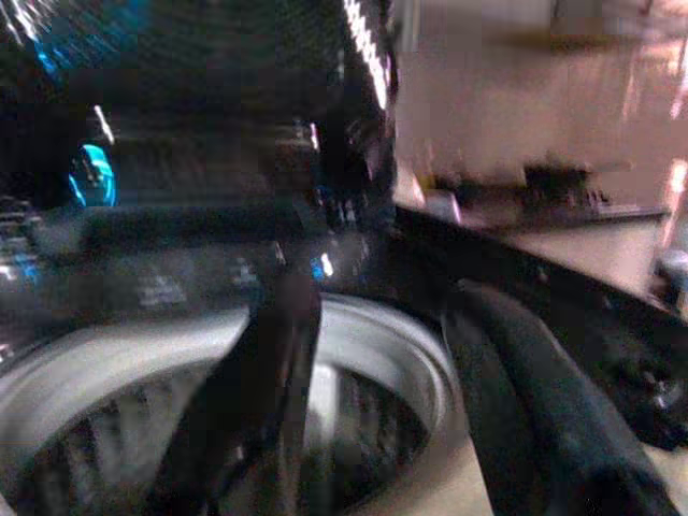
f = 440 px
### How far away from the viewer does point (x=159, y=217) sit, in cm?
43

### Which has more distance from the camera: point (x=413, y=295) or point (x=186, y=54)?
point (x=413, y=295)

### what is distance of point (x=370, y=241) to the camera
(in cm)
55

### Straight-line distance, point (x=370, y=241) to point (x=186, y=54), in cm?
28

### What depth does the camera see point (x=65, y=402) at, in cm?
41

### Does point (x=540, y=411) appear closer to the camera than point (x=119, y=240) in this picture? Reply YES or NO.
YES

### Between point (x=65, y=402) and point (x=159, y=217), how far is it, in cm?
19

